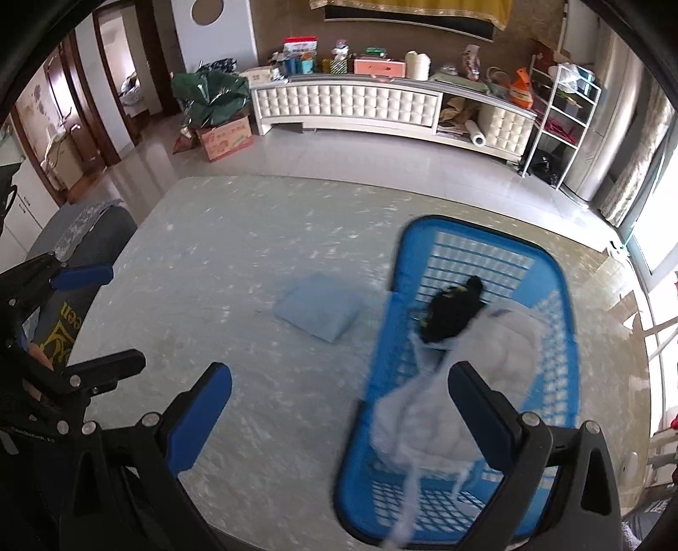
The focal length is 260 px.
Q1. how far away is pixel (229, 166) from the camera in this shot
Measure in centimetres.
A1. 124.8 cm, roughly.

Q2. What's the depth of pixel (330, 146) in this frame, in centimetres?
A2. Approximately 129.2 cm.

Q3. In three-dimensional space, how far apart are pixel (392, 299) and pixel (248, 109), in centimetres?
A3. They're about 164.5 cm apart.

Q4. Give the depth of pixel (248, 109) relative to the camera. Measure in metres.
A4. Close to 1.233 m.

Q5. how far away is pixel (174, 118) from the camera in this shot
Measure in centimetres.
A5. Roughly 206.6 cm.

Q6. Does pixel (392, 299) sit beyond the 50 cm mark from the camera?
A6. no

